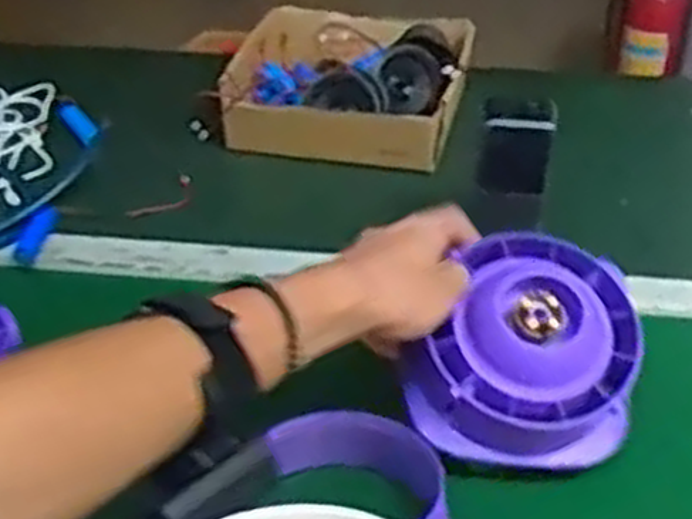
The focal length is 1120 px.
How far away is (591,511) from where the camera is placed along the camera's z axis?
67.1 centimetres

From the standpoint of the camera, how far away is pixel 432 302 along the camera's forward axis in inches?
24.22

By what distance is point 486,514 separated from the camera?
667 millimetres

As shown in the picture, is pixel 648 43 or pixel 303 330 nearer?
pixel 303 330

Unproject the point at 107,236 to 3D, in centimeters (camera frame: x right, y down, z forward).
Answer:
(-18.5, -1.8, 85.9)

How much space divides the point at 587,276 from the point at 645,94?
0.449 metres

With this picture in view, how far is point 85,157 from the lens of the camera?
89.2cm

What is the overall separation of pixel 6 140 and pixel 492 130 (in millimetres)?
428

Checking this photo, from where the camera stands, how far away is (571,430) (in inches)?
25.13

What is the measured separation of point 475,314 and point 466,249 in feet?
0.139

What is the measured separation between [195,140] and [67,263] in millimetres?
192

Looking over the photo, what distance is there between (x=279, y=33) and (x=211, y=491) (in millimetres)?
656

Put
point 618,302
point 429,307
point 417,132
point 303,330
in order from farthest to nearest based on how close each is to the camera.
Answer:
point 417,132
point 618,302
point 429,307
point 303,330

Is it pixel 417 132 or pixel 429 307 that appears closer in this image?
pixel 429 307

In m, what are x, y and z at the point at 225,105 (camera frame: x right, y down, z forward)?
(-0.103, -0.131, 0.955)

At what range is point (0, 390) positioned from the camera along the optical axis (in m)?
0.411

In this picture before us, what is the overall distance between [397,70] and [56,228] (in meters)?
0.354

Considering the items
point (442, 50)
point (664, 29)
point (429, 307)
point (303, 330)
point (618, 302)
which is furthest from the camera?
point (664, 29)

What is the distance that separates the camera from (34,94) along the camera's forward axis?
3.281ft

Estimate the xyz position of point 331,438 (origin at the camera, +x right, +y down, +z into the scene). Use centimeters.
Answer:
(-0.8, 10.0, 62.1)

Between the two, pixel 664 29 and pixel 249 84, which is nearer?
pixel 249 84

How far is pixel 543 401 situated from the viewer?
632 millimetres

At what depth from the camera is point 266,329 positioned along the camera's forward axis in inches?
19.75
